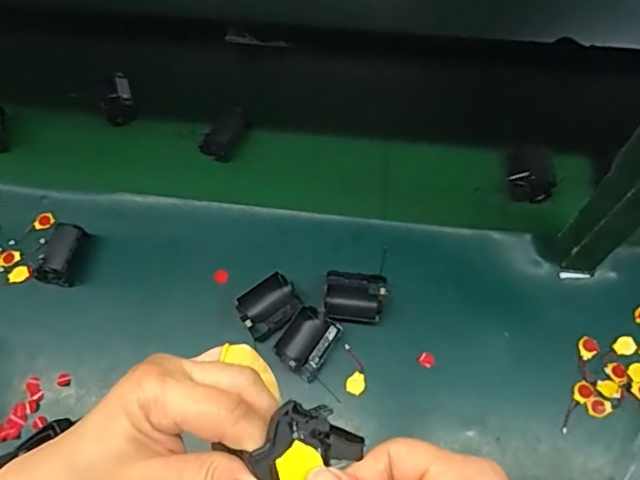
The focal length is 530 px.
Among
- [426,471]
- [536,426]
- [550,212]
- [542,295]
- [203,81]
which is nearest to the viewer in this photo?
[426,471]

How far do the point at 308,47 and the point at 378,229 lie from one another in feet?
1.15

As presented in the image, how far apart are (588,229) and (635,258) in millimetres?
127

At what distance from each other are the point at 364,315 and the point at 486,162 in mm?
274

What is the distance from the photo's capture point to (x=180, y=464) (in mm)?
236

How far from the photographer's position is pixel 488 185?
70.8 cm

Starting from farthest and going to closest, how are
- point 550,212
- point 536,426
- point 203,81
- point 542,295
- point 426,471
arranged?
point 203,81 → point 550,212 → point 542,295 → point 536,426 → point 426,471

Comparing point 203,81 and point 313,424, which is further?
point 203,81

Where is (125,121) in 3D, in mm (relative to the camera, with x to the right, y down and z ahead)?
(-284, -172, 765)

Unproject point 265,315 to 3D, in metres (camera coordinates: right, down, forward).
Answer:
(-0.063, 0.088, 0.617)

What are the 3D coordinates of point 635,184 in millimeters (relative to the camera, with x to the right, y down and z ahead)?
(287, -51, 477)

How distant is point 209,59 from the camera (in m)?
0.84

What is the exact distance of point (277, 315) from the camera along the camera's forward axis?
2.046 ft

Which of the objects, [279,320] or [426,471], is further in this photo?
[279,320]

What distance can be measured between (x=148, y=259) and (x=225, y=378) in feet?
1.51

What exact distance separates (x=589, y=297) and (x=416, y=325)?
0.686ft

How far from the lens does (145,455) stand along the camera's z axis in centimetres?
23.2

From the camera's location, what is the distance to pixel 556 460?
552 mm

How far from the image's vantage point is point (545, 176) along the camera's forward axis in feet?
2.21

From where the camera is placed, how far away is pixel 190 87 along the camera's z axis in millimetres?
789

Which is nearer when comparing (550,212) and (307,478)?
(307,478)

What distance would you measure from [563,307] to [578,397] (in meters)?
0.10

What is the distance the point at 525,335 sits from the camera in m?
0.61
